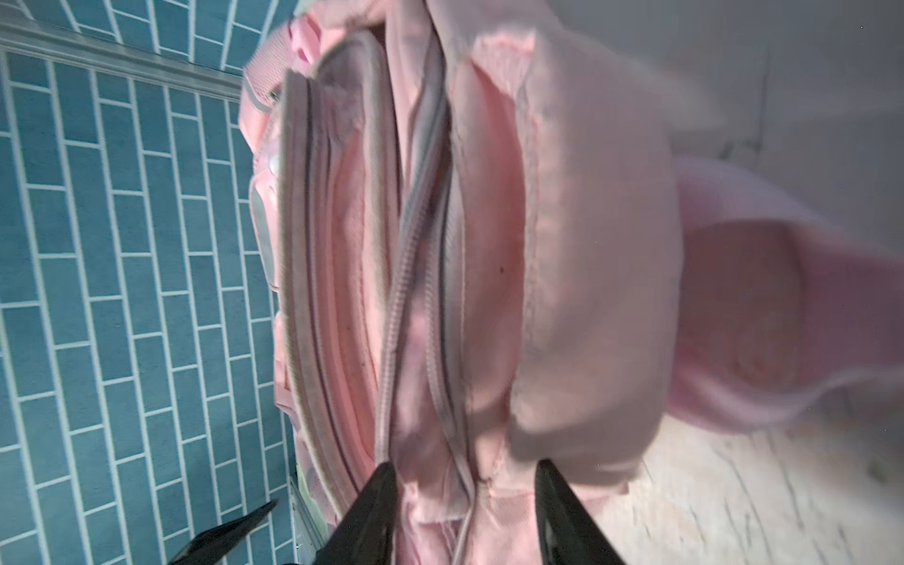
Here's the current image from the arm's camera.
need to line up on the soft pink fabric backpack at (695, 302), how much each way
(in cm)
Answer: Right by 7.8 cm, up by 3.9 cm
How far forward of the tool tip is the soft pink fabric backpack at (695, 302), along the tool axis, in cm?
Answer: 2.9 cm
